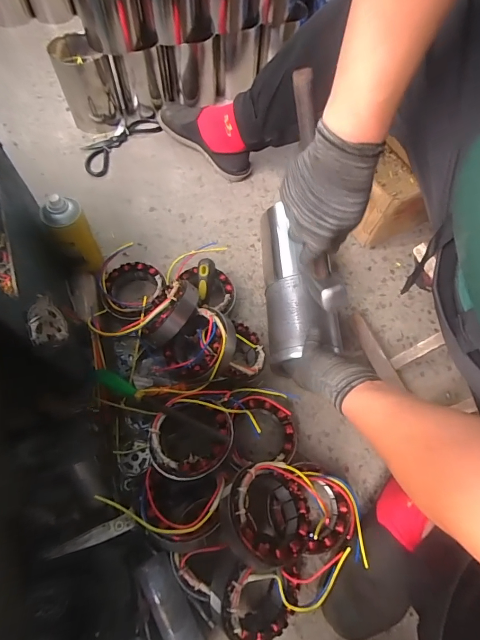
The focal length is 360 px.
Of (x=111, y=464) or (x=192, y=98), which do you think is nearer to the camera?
(x=111, y=464)

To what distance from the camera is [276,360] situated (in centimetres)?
55.3

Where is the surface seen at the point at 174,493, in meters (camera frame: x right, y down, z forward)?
(-0.098, 0.258, 0.539)

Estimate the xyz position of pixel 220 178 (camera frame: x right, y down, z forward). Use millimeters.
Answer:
(-45, -328, 835)

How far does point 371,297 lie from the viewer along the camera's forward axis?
0.708 m

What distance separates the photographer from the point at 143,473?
0.550 m

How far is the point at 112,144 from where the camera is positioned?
0.861 m

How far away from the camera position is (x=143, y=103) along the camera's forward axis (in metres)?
0.908

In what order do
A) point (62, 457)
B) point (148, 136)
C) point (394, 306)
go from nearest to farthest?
point (62, 457), point (394, 306), point (148, 136)

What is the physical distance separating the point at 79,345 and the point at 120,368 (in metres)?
0.086

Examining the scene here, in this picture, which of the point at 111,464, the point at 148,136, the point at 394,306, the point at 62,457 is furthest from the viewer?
the point at 148,136

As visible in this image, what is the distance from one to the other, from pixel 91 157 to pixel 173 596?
2.811 ft

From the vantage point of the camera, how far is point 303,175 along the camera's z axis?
1.328ft

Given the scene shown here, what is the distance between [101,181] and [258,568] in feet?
2.589

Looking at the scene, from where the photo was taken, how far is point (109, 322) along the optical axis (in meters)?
0.644

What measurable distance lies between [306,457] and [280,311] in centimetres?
23.5

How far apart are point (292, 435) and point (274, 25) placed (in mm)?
982

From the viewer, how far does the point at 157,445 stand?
48.1 centimetres

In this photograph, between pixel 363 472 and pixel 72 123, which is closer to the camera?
pixel 363 472

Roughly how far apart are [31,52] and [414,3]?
1.148m

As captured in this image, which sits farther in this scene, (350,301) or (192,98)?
(192,98)

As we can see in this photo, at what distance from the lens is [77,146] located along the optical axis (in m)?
0.855

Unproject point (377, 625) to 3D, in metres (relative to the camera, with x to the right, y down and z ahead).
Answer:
(0.179, 0.399, 0.472)
